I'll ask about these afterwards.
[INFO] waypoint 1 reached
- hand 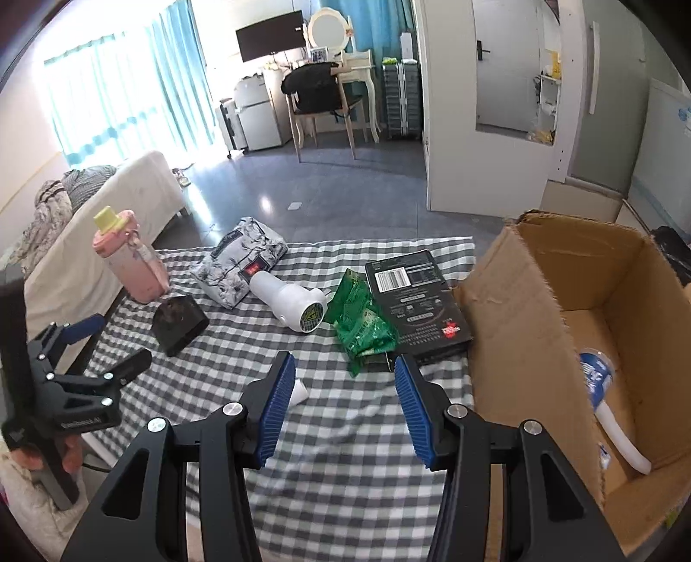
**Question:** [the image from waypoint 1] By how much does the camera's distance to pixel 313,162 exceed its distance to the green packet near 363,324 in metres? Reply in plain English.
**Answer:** It's 1.618 metres deeper.

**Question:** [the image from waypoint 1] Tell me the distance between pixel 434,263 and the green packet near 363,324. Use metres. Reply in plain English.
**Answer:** Estimated: 0.106 metres.

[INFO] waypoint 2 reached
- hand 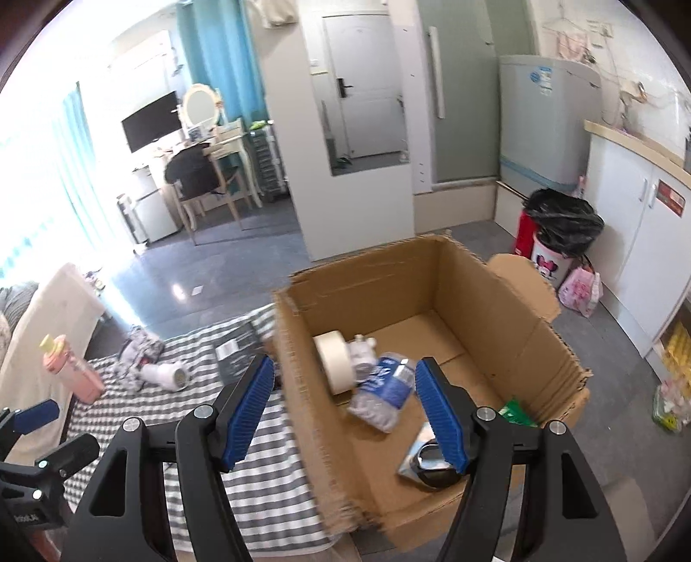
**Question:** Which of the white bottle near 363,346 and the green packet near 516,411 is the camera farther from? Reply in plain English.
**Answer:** I'd go with the white bottle.

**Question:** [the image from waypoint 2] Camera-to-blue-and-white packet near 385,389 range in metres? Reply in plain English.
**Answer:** About 0.287 metres.

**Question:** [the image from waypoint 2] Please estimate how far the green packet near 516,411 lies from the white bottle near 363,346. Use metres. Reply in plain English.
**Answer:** 0.223 metres

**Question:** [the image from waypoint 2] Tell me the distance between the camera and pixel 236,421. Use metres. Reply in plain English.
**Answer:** Its depth is about 0.070 metres.

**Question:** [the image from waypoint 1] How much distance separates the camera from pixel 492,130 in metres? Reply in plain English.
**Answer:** Depth: 0.868 metres.

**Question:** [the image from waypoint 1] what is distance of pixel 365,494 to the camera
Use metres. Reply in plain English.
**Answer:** 0.164 metres from the camera.

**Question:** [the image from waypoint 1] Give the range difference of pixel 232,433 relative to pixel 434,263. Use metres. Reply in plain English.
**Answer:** Looks like -0.211 metres.

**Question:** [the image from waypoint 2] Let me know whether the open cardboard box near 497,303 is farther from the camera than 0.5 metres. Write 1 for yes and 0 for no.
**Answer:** 0

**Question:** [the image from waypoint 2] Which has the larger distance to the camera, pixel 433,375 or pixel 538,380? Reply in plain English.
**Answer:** The farther one is pixel 538,380.

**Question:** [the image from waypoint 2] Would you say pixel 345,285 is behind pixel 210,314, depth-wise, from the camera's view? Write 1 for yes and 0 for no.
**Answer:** 0

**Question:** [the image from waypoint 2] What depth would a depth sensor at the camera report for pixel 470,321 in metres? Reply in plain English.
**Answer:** Roughly 0.346 metres.

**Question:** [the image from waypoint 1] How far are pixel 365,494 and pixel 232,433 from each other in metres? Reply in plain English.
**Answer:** It's about 0.162 metres.

